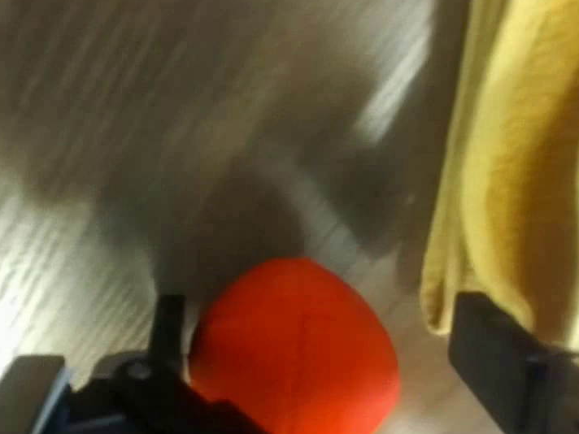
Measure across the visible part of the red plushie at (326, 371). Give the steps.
True span ~ 5.1 cm
Edges: (214, 301), (391, 412)
Apparent span = sqrt((391 - 214)**2 + (412 - 301)**2) = 209 px
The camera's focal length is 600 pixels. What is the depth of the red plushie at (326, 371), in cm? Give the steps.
Depth = focal length * true span / apparent span = 600 * 5.1 / 209 = 14.6 cm
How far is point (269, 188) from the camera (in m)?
0.145
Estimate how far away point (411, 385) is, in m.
0.219
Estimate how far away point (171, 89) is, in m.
0.123
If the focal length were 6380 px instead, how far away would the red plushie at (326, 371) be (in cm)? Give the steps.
Depth = focal length * true span / apparent span = 6380 * 5.1 / 209 = 155.7 cm
